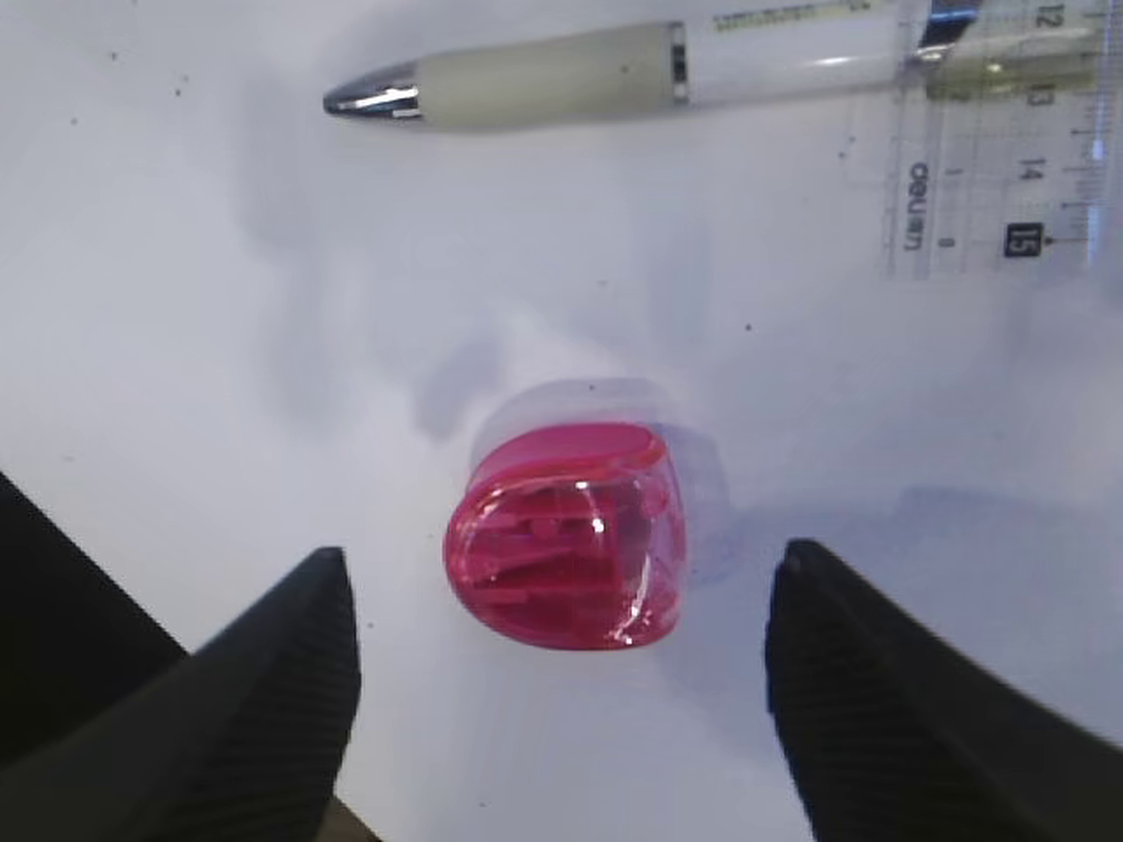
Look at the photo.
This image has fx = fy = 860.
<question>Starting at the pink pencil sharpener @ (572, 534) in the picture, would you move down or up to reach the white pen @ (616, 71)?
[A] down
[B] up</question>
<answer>[B]</answer>
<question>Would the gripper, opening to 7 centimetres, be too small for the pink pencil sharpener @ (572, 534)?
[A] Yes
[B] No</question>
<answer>[B]</answer>
